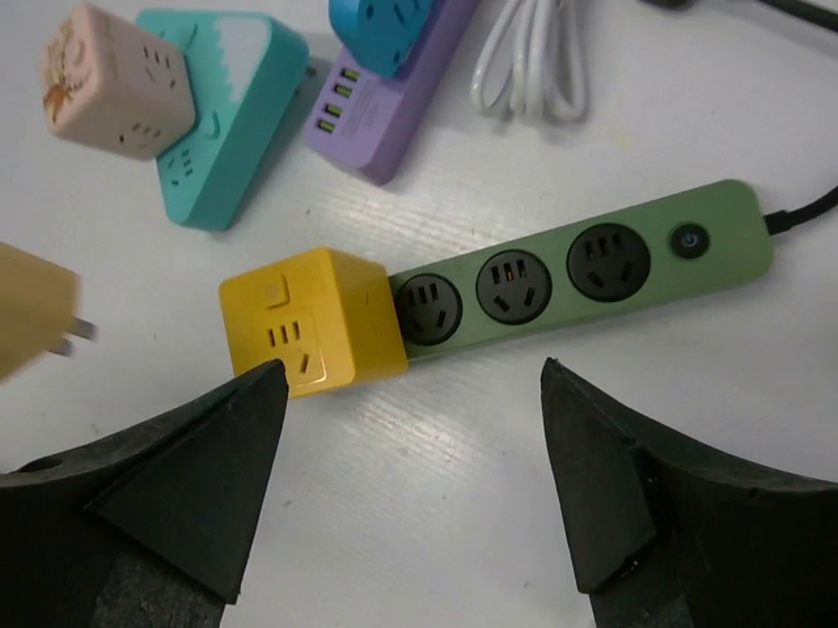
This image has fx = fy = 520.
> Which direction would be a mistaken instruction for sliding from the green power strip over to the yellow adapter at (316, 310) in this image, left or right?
Right.
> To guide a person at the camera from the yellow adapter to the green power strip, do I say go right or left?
Right.
